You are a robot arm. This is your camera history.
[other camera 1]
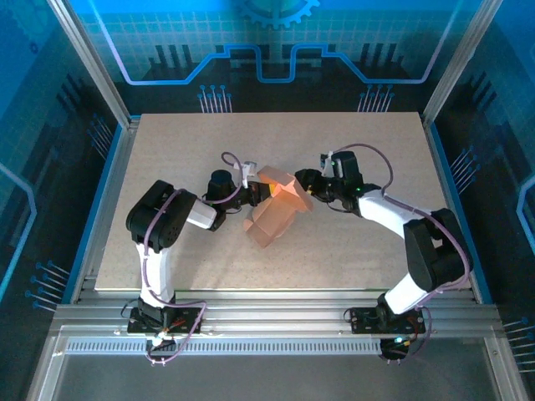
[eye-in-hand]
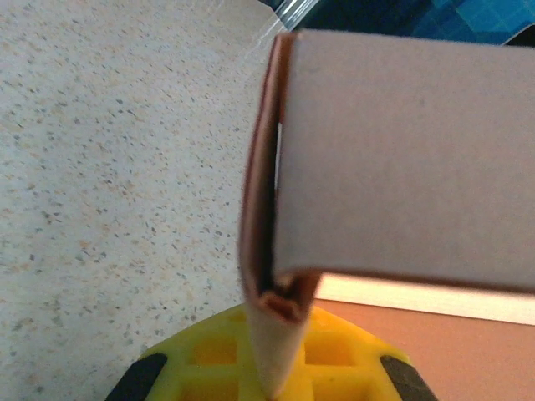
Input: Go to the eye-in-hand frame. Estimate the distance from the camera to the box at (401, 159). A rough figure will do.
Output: About 40 millimetres from the camera.
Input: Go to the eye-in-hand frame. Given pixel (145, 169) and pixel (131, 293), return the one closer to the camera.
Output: Pixel (131, 293), by the look of it.
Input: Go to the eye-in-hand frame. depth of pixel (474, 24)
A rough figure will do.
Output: Roughly 548 millimetres.
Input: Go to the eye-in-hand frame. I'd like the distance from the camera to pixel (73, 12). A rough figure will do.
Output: 224 millimetres, roughly.
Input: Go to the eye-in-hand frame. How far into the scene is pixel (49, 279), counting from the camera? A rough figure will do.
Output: Close to 127 millimetres.
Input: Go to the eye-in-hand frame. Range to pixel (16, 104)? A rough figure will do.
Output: Its depth is about 157 millimetres.
